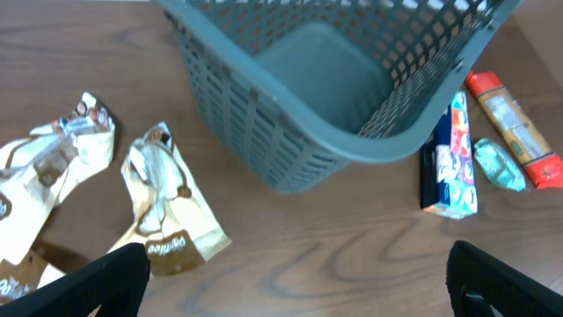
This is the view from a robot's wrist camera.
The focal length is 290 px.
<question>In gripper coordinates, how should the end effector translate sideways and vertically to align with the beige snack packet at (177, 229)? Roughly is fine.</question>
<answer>left 15 centimetres, then down 19 centimetres</answer>
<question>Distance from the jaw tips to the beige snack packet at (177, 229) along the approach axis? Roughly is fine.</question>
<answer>25 centimetres</answer>
